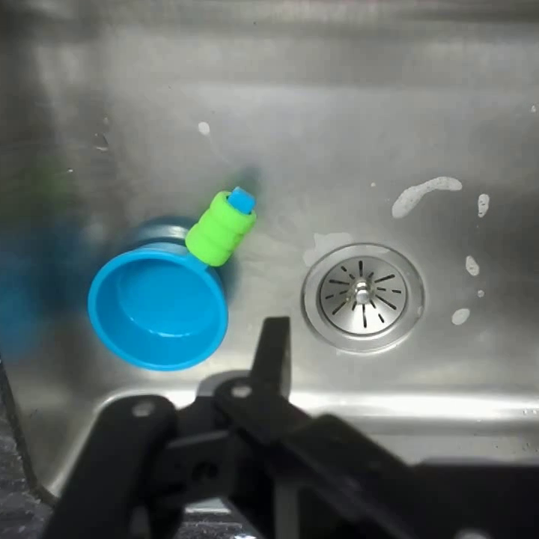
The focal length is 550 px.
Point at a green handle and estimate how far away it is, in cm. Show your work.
Pixel: (221, 232)
Edge pixels: (201, 216), (238, 243)
Size in pixels = √((238 - 201)² + (243 - 216)²) = 46 px
Real size ≈ 3.6 cm
Depth = focal length · real size / size in pixels = 550 · 3.6 / 46 = 43.0 cm
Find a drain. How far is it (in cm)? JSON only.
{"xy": [364, 295], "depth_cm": 51.4}
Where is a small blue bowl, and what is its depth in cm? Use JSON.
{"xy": [159, 311], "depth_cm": 52.2}
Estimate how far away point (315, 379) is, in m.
0.555
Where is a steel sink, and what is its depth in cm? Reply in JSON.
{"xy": [522, 142], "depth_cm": 44.7}
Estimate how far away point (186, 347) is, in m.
0.515
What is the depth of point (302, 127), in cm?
44.2
